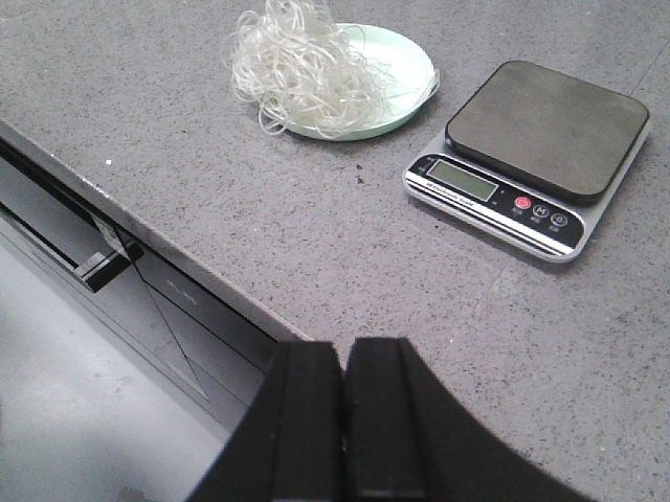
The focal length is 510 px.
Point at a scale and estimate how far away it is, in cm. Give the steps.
Location: (529, 164)
Endpoints: (456, 114), (613, 192)
Span in pixels = sqrt((613 - 456)**2 + (192 - 114)**2) = 175 px
Physical span ~ 14.0 cm
Distance = focal length * physical span / span in pixels = 510 * 14.0 / 175 = 40.8 cm
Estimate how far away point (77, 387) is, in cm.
124.4
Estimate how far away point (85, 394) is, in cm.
123.3
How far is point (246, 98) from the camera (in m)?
0.486
